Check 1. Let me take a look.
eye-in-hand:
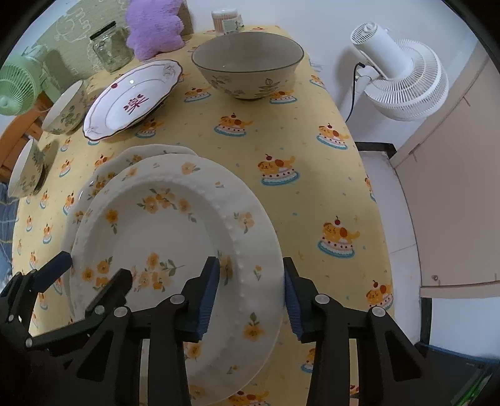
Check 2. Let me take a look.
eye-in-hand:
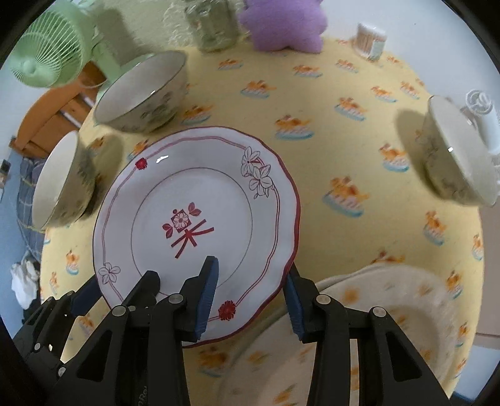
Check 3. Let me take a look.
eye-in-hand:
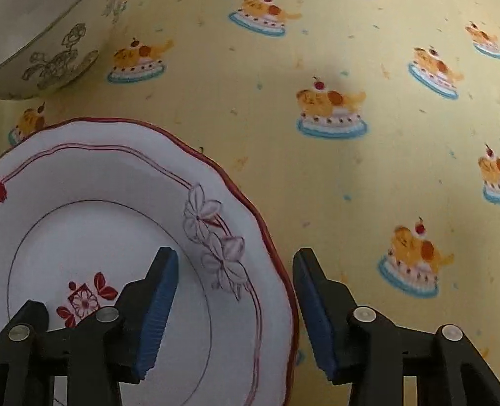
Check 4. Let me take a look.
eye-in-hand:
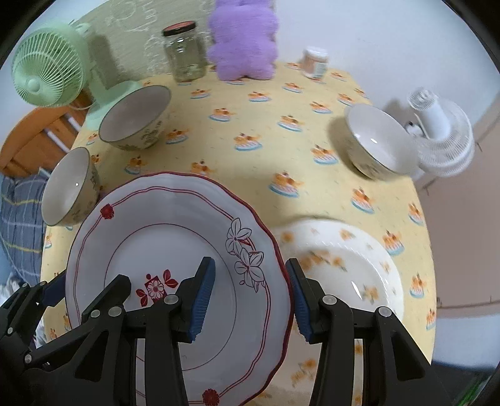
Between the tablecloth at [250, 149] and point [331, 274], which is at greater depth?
the tablecloth at [250, 149]
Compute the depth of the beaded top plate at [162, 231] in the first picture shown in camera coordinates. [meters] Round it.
0.15 m
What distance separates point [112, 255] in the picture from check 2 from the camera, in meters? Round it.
0.14 m
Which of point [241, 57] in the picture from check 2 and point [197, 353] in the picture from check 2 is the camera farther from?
point [241, 57] in the picture from check 2
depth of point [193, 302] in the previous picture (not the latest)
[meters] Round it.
0.12 m
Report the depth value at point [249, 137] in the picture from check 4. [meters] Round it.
0.28 m
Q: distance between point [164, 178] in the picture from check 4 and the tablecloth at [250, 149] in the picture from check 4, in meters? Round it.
0.17 m
